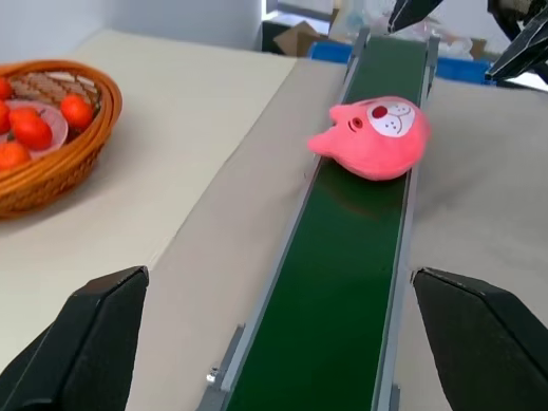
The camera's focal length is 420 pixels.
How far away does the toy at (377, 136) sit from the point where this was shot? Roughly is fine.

Looks like 14 in.

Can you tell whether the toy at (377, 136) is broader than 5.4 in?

No

